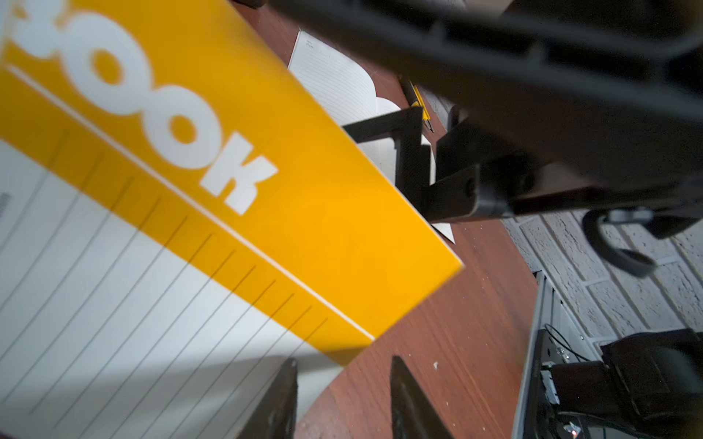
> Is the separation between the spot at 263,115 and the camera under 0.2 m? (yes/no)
yes
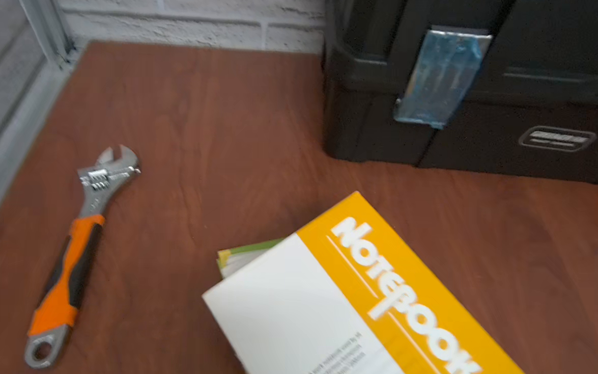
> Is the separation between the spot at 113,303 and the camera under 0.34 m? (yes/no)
yes
